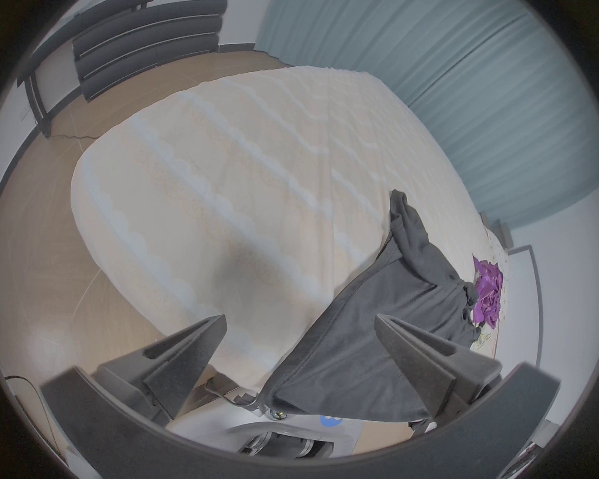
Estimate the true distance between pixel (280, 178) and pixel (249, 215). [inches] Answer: About 2.3 inches
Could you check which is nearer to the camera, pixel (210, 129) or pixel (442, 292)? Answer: Pixel (210, 129)
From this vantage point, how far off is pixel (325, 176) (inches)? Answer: About 7.7 inches
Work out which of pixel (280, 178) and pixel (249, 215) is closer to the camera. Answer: Pixel (249, 215)
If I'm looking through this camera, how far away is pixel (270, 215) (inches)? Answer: About 6.0 inches
